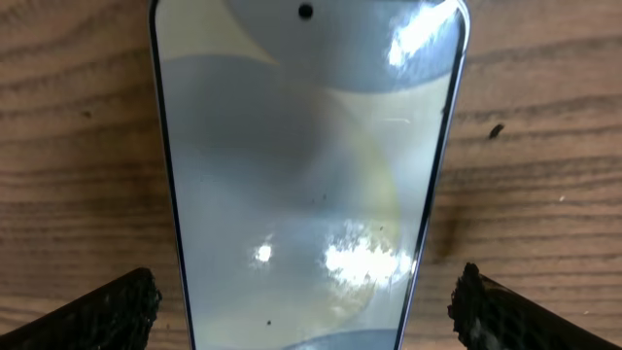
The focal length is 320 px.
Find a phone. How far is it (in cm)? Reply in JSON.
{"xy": [302, 175], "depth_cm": 8.6}
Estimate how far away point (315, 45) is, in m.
0.07
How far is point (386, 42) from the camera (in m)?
0.07
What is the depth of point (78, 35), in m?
0.08
